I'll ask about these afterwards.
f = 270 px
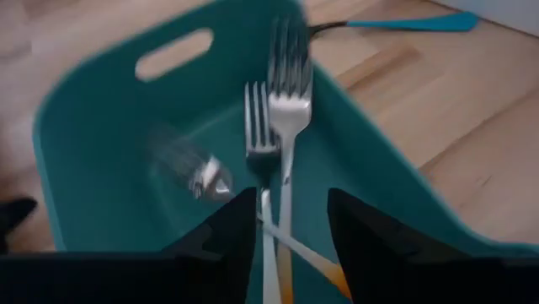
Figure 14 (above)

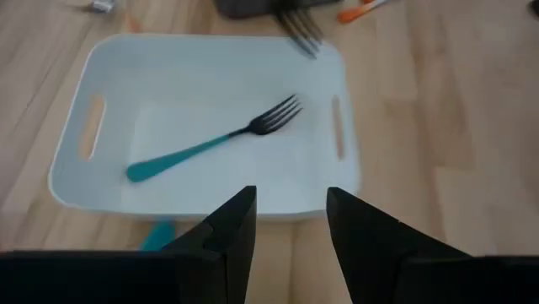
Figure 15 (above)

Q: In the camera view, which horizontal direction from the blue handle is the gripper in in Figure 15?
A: Right
